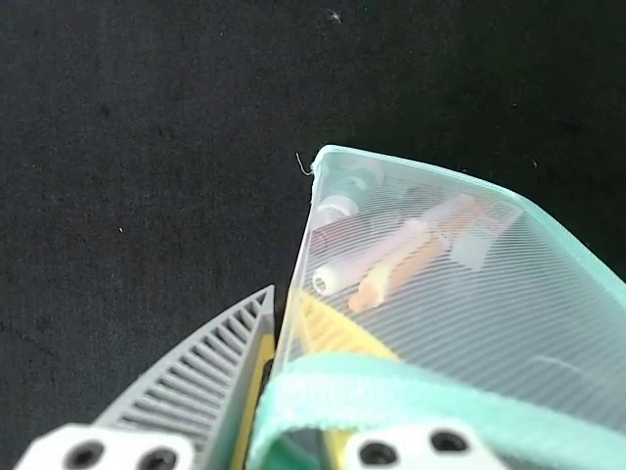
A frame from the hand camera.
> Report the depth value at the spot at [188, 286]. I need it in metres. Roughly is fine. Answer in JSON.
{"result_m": 0.25}
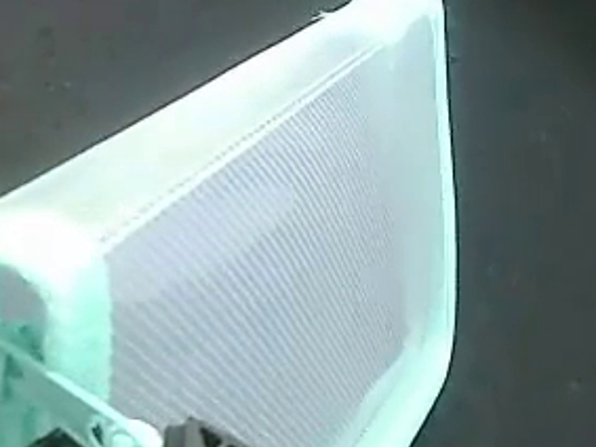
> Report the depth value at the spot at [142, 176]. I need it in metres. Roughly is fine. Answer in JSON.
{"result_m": 0.14}
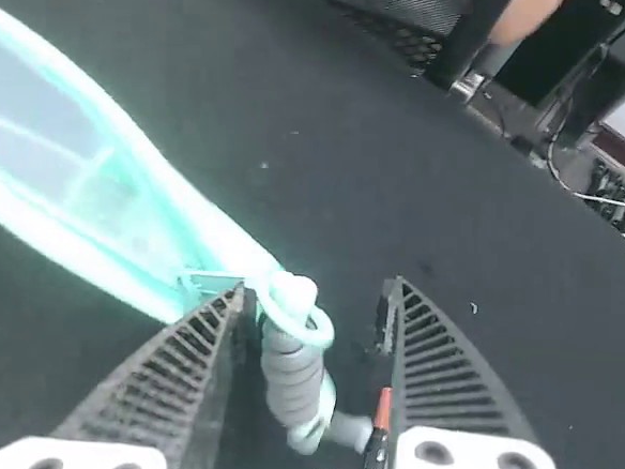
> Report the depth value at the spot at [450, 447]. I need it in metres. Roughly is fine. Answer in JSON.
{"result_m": 0.08}
